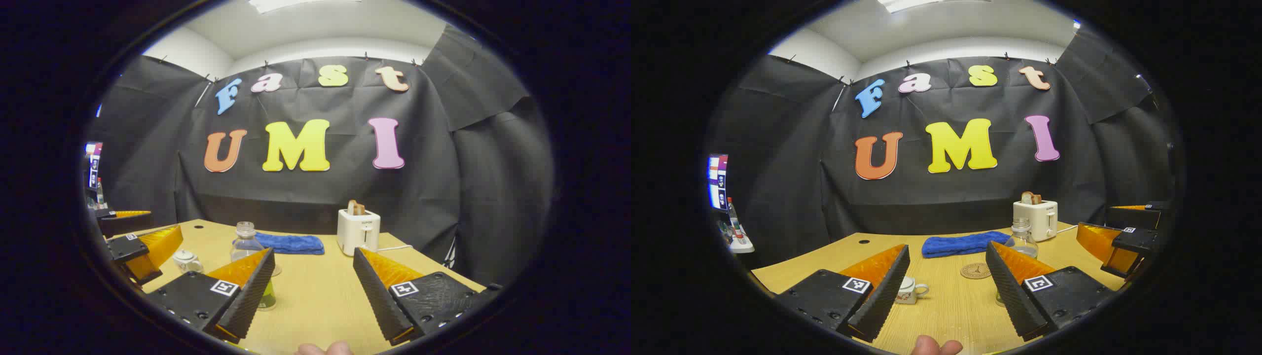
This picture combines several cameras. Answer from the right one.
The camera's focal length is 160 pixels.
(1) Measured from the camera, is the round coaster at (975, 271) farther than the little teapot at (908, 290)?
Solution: yes
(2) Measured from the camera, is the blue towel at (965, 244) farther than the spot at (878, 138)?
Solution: no
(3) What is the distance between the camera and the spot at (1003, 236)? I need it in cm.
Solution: 53.3 centimetres from the camera.
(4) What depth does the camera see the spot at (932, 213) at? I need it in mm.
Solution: Its depth is about 736 millimetres.
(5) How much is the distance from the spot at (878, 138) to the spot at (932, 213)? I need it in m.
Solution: My estimate is 0.566 metres.
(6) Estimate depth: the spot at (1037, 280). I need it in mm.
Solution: Somewhere near 62 millimetres.
